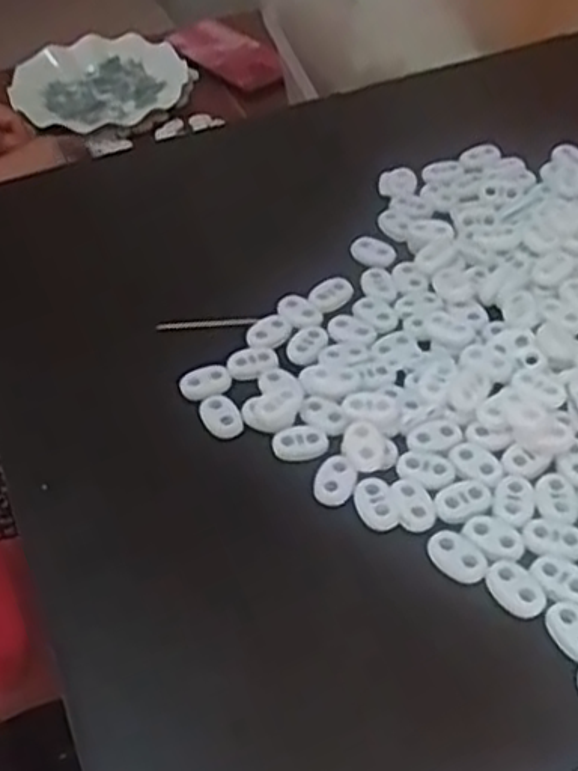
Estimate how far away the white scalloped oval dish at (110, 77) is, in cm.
104.0
